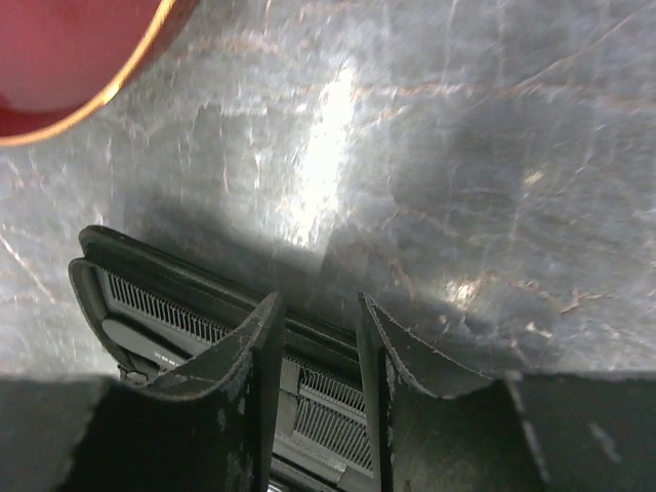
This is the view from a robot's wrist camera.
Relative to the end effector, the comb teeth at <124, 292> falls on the left.
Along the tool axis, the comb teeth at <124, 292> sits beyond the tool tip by 0.020 meters.
